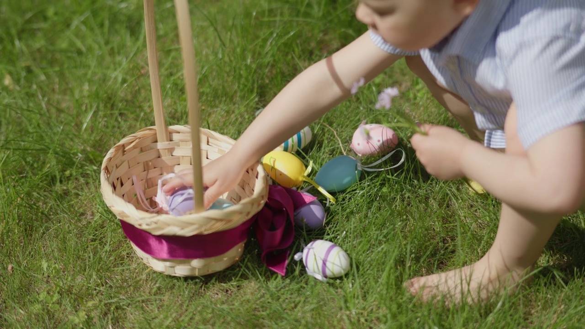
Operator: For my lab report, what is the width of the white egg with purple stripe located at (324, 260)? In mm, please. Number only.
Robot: 42
